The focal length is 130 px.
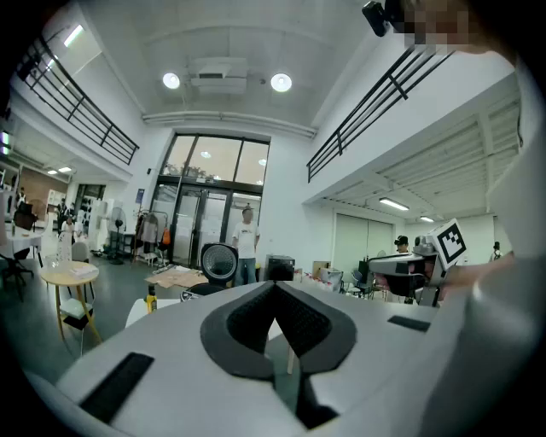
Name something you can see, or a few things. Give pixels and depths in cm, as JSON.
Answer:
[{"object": "raised lid", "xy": [220, 261], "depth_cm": 80.5}]

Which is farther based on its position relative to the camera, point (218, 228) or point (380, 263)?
point (218, 228)

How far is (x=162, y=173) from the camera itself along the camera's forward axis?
3.29 metres

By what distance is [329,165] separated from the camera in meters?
2.52

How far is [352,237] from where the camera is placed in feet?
13.11

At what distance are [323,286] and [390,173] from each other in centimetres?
268.1

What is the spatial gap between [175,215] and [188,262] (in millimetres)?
1408

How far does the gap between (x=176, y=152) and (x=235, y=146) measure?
2.06 meters

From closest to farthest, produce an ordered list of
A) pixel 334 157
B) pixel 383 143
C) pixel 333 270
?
pixel 383 143, pixel 334 157, pixel 333 270

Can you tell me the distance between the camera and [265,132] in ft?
12.21

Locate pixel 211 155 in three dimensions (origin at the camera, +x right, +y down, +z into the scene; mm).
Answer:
(-2021, -2020, 3685)

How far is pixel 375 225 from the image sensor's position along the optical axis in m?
4.29

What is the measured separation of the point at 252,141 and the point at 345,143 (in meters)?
3.07

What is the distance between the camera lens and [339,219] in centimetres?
397.6

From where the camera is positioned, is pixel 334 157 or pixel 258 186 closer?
pixel 334 157

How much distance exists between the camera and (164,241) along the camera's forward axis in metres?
2.70

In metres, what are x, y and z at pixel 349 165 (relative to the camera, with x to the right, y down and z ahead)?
(1.243, -0.878, 1.864)

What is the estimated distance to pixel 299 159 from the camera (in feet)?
12.67
